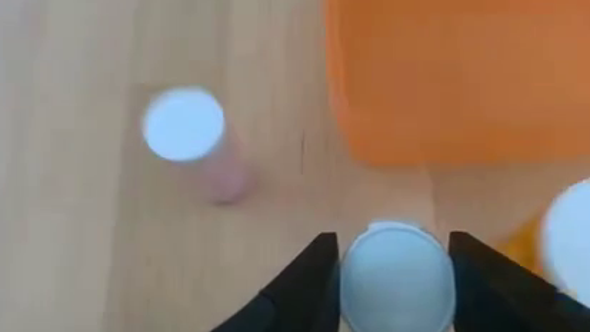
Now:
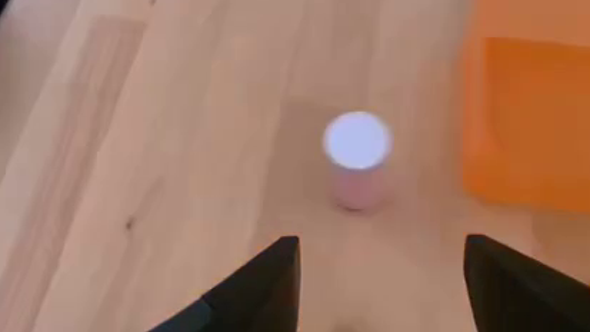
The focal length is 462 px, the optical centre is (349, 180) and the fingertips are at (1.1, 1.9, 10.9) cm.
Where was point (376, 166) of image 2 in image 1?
[216, 152]
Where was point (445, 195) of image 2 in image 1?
[330, 168]
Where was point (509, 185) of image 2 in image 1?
[391, 147]
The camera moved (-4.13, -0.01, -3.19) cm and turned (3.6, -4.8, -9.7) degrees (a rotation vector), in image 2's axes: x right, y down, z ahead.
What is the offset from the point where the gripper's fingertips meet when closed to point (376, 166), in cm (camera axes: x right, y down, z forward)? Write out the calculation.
Match in image 1: (216, 152)
Lens distortion: small
Without the rotation = (216, 152) rotated by (-3.6, 4.8, 9.7) degrees = (261, 163)
Parallax in x = 261 − 376 = -115 px
Pixels from centre = 261 − 349 = -88 px
Depth = (focal length × move right − pixels from centre × move ahead) ÷ parallax = (462 × (-4.13) − (-88) × (-3.19)) ÷ (-115) = (-1908.06 − 280.72) ÷ (-115) = -2188.78 ÷ (-115) = 19.0 cm
Right of the camera = (x − centre x) × depth ÷ focal length = (376 − 349) × 19.0 ÷ 462 = 1.1 cm
Down from the camera = (y − centre y) × depth ÷ focal length = (166 − 180) × 19.0 ÷ 462 = -0.6 cm
Offset = (right, down, depth) − fingertips = (1.1, -0.6, 19.0) − (1.1, 1.9, 10.9) = (0.0, -2.5, 8.1) cm
Would the fingertips close on that exact spot? no
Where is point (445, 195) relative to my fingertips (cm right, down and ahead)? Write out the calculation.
Match in image 1: (330, 168)
Lens distortion: small
Without the rotation = (330, 168) rotated by (-3.6, 4.8, 9.7) degrees = (368, 197)
Parallax in x = 368 − 445 = -77 px
Pixels from centre = 368 − 349 = 19 px
Depth = (focal length × move right − pixels from centre × move ahead) ÷ parallax = (462 × (-4.13) − 19 × (-3.19)) ÷ (-77) = (-1908.06 − (-60.61)) ÷ (-77) = -1847.45 ÷ (-77) = 24.0 cm
Right of the camera = (x − centre x) × depth ÷ focal length = (445 − 349) × 24.0 ÷ 462 = 5.0 cm
Down from the camera = (y − centre y) × depth ÷ focal length = (195 − 180) × 24.0 ÷ 462 = 0.8 cm
Offset = (right, down, depth) − fingertips = (5.0, 0.8, 24.0) − (1.1, 1.9, 10.9) = (3.9, -1.1, 13.1) cm
Would the fingertips close on that exact spot? no
